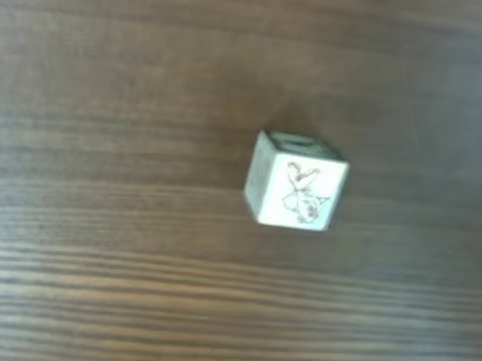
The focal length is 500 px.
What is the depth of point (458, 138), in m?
0.22
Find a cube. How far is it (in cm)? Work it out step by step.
Location: (297, 170)
Endpoints: (250, 171), (338, 193)
Size in pixels = √((338 − 250)² + (193 − 171)²) = 91 px
Physical size ≈ 3.7 cm
Distance = focal length × physical size / size in pixels = 500 × 3.7 / 91 = 20.3 cm
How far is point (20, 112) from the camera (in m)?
0.20
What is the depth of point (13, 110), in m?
0.20
